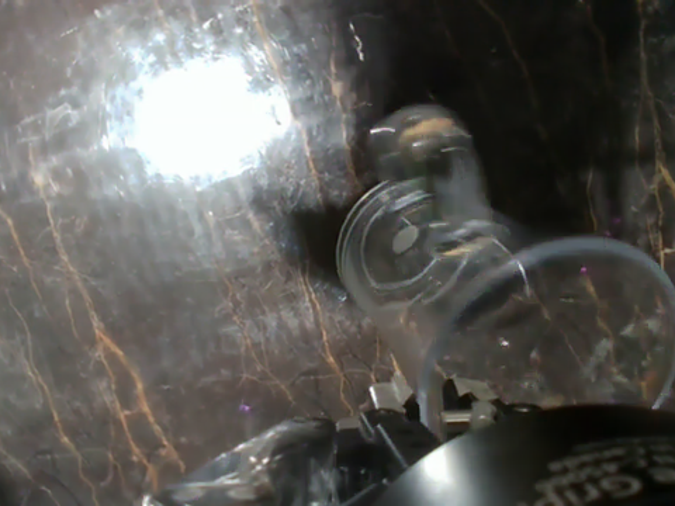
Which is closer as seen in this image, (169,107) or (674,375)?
(169,107)

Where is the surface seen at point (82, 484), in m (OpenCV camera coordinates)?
(-0.138, 0.125, 0.342)

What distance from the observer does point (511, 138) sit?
0.31m

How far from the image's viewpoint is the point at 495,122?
0.31m

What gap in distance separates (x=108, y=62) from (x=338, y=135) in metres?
0.11

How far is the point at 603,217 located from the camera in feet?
1.07

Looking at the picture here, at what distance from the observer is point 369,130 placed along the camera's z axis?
12.03 inches

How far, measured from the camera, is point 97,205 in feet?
1.00

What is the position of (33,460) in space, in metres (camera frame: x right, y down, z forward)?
(-0.162, 0.110, 0.336)

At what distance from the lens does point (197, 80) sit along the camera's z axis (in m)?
0.29

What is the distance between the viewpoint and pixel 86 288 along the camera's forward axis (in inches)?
12.36

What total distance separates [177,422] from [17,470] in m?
0.09

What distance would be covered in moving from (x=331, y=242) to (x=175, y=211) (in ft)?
0.26

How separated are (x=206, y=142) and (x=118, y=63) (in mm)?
51

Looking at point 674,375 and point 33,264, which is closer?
point 33,264

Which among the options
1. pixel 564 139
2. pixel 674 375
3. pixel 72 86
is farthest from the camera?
pixel 674 375

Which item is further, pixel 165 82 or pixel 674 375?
pixel 674 375

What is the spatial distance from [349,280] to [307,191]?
48 mm

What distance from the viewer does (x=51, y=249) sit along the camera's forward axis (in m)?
0.31

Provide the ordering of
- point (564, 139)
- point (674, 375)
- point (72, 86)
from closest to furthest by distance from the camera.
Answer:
point (72, 86) < point (564, 139) < point (674, 375)

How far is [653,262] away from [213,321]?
22.8 centimetres

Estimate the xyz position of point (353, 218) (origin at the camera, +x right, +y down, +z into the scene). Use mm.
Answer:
(8, -17, 309)

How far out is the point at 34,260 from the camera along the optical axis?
12.12 inches
